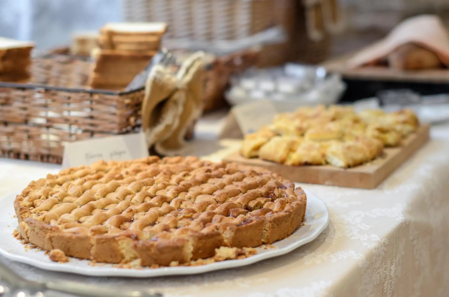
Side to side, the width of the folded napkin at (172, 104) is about 7.7 cm.
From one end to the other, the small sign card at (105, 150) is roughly 10.3 cm.
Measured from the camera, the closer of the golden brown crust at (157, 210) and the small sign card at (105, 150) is the golden brown crust.
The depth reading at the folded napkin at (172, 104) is 106.4 cm.
